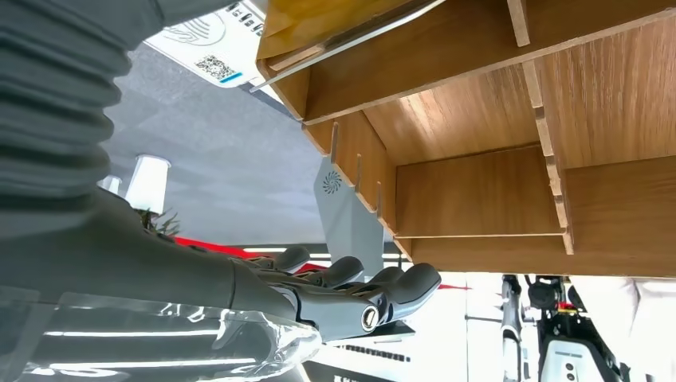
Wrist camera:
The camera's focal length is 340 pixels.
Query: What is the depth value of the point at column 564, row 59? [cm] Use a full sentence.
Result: The distance between the lens and the point at column 564, row 59 is 13.5 centimetres.
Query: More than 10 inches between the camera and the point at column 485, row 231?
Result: No.
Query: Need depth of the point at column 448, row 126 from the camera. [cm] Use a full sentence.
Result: The z-distance from the camera to the point at column 448, row 126 is 18.6 centimetres.
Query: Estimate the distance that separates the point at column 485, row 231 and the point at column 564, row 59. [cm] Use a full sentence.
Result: The direct distance between the point at column 485, row 231 and the point at column 564, row 59 works out to 8.7 centimetres.
